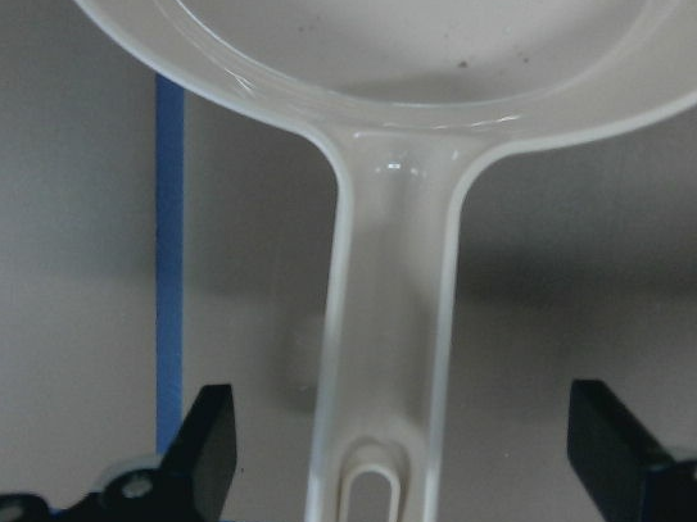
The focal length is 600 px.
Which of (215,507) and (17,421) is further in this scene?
(17,421)

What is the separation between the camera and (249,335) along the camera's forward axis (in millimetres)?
225

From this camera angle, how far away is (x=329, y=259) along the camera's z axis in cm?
21.8

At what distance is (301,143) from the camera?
21.0 centimetres

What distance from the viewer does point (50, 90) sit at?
0.208m

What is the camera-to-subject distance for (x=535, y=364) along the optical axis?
22.5cm

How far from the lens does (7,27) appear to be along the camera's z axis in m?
0.204

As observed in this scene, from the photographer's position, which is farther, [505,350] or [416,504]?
[505,350]

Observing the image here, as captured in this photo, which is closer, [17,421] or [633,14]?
[633,14]

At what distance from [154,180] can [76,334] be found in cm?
6.6

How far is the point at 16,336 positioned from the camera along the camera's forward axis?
22.7 centimetres

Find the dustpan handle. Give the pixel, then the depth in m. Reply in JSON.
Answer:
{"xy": [380, 370], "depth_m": 0.167}

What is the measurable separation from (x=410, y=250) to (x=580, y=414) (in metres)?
0.058

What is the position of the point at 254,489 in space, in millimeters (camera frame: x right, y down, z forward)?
(-37, 89, 237)

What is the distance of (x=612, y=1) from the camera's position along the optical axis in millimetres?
194

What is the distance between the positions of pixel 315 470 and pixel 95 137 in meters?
0.136

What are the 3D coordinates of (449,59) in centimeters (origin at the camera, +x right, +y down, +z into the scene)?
(3.4, -6.8, 19.9)

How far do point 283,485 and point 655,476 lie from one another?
161mm
